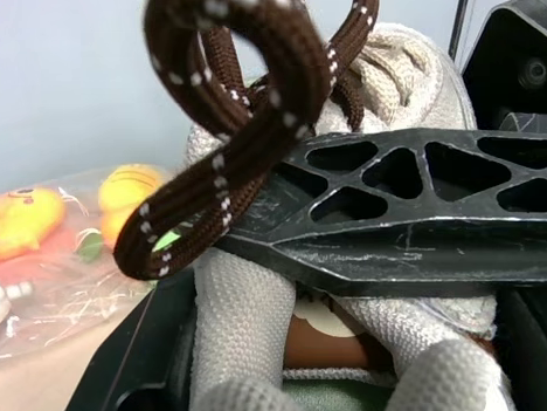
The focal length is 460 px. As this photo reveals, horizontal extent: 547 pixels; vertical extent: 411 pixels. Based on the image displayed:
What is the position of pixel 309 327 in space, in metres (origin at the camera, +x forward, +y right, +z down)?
(0.076, 0.006, 0.020)

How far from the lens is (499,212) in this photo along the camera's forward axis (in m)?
0.069

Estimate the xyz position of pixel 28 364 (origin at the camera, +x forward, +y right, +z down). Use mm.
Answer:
(337, -178, 116)

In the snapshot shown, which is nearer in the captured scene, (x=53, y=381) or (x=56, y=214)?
(x=53, y=381)

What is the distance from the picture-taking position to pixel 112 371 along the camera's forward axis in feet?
0.206

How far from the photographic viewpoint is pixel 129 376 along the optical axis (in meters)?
0.062

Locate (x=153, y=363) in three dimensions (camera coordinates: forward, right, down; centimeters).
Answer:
(6.3, -1.6, 2.2)

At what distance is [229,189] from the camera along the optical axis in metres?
0.058

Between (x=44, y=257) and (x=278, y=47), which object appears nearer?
(x=278, y=47)

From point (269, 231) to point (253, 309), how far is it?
12 millimetres

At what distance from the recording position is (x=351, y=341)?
0.075 m

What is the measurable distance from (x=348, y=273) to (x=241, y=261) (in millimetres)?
17

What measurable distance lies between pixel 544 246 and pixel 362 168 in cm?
3.2

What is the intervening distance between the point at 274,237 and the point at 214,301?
0.043 ft

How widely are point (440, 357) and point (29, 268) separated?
420 millimetres

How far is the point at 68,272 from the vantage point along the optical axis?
1.341 ft

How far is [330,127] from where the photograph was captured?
8.9cm

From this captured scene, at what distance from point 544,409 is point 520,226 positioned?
2.7 centimetres

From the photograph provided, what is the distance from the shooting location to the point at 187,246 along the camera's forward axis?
6.7 cm

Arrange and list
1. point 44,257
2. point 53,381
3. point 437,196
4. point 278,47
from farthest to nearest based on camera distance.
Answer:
point 44,257 > point 53,381 > point 437,196 > point 278,47

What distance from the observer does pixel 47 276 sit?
0.399 meters

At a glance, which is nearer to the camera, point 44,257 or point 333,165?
point 333,165

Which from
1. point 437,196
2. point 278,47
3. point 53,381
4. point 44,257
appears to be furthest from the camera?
point 44,257
